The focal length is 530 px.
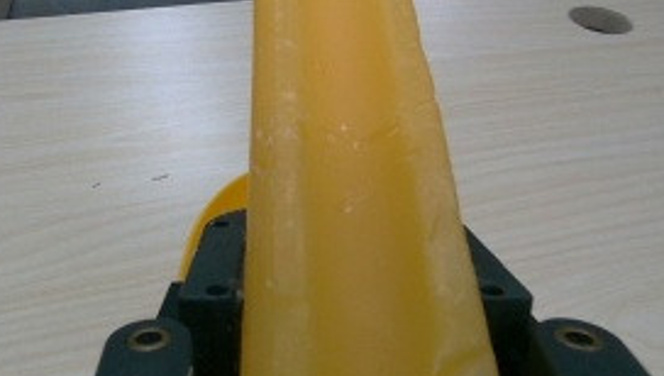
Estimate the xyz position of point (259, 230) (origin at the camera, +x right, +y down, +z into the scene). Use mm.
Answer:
(-11, 6, 78)

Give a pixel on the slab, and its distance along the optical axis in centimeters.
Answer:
[350,240], 7.8 centimeters

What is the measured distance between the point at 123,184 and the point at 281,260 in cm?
22.2

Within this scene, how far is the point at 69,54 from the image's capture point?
14.19 inches

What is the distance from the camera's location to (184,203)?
0.27 meters

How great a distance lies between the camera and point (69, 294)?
217 mm

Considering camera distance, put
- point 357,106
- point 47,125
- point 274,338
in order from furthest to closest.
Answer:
point 47,125
point 357,106
point 274,338

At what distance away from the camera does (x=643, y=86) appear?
407mm

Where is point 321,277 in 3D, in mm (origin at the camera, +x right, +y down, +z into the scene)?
(-2, 13, 74)

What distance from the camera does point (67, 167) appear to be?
276 millimetres

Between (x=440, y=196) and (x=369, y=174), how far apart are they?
0.038 ft

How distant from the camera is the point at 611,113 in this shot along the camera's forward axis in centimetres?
37.6

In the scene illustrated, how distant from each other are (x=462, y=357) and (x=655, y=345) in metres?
0.21

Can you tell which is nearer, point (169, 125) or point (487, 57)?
point (169, 125)

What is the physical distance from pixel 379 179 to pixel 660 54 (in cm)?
45.5

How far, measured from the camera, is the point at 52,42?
1.218 feet

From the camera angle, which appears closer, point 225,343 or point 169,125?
point 225,343

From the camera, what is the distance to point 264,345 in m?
0.07
